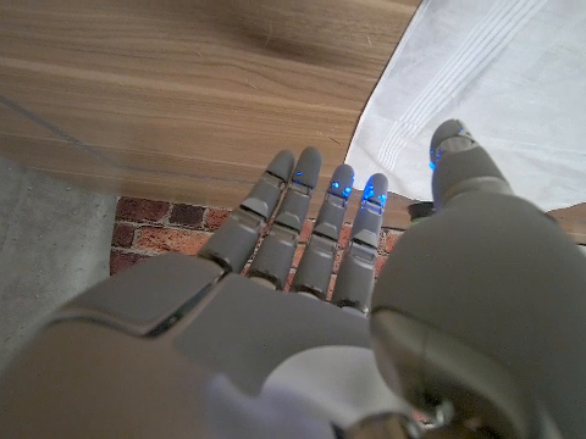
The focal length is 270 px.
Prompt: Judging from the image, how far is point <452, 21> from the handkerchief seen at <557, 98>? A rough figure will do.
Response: 122 mm

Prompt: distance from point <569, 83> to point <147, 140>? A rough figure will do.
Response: 462 mm

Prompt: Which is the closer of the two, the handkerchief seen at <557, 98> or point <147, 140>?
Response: The handkerchief seen at <557, 98>

